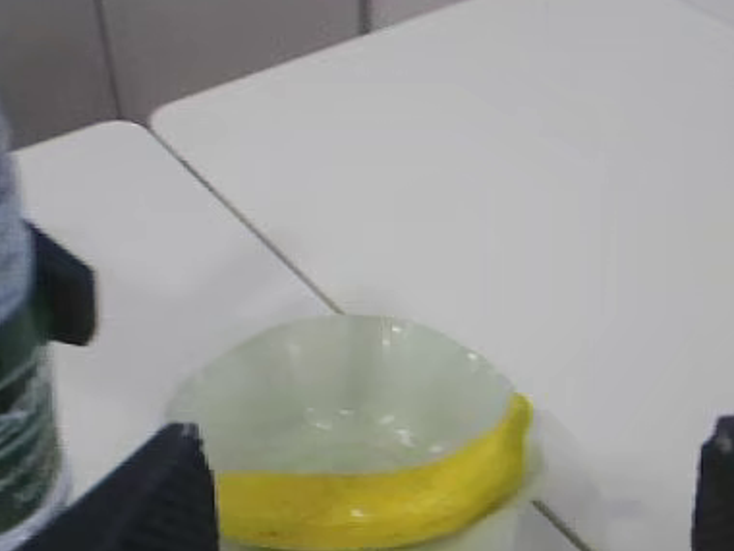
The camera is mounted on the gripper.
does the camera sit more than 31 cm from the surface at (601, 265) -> yes
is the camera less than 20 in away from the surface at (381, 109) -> no
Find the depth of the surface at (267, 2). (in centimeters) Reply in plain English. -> Along the camera's viewing axis, the surface at (267, 2) is 149 cm out.
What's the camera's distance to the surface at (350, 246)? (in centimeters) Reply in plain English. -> Relative to the camera, the surface at (350, 246) sits at a depth of 77 cm.
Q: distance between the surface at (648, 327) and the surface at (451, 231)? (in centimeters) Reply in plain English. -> A string stretched from the surface at (648, 327) to the surface at (451, 231) would measure 18 cm.
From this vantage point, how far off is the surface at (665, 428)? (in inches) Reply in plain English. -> The distance from the camera to the surface at (665, 428) is 24 in.
